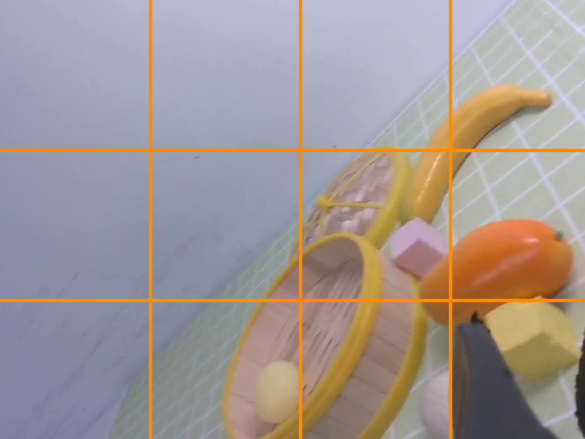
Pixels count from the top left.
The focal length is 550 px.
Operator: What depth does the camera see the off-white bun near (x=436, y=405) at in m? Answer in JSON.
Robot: {"estimate_m": 0.342}
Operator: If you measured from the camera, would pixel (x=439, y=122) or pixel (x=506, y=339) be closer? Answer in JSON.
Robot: {"estimate": "pixel (x=506, y=339)"}
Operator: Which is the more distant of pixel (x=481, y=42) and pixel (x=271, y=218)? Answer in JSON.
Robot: {"estimate": "pixel (x=271, y=218)"}
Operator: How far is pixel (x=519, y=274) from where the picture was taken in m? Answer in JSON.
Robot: {"estimate_m": 0.339}
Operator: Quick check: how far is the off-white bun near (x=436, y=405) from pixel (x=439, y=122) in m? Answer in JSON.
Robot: {"estimate_m": 0.401}
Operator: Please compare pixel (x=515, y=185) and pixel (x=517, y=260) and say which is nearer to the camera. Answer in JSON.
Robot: {"estimate": "pixel (x=517, y=260)"}
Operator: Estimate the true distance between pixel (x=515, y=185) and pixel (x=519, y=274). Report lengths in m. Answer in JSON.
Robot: {"estimate_m": 0.149}
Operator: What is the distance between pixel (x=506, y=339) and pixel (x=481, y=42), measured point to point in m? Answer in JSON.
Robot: {"estimate_m": 0.473}
